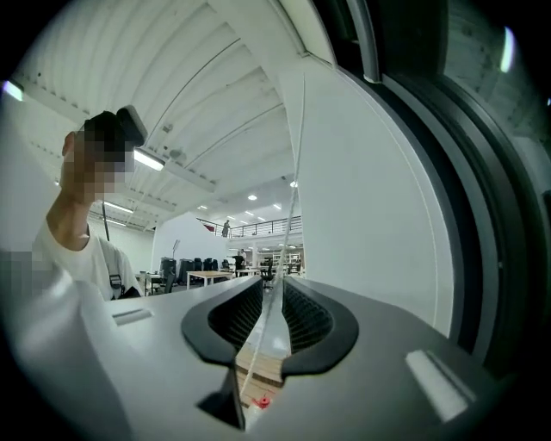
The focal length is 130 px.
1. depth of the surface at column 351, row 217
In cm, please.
18.0 cm
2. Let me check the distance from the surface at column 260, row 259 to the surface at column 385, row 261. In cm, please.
474.8 cm
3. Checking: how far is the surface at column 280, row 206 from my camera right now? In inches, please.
156.5 in
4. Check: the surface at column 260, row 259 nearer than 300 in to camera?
yes
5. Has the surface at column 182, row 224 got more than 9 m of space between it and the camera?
no
